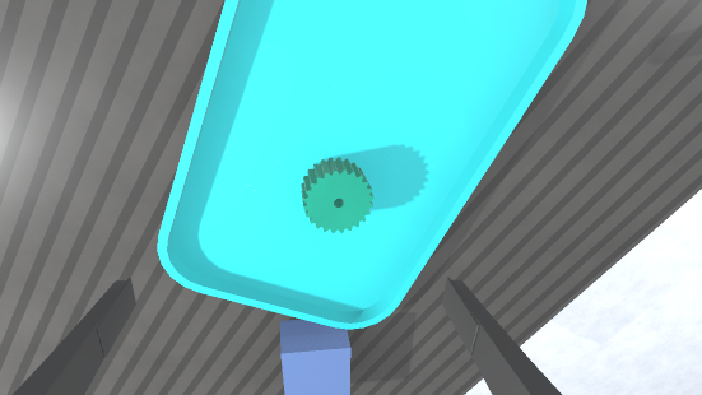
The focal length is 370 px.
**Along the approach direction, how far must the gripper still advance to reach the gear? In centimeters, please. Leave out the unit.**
10.9

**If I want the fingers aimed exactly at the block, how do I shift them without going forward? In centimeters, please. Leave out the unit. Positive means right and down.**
(1.7, 16.0)

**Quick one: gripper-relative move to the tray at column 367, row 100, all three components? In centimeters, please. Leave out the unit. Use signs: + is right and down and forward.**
(4.7, -4.0, 13.1)

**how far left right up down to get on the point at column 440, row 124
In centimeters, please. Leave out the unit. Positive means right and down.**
(9.5, -2.4)

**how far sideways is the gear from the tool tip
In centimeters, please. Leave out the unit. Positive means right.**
2.6

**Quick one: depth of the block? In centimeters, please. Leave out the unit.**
28.4

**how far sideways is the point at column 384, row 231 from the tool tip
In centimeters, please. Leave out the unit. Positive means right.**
6.7

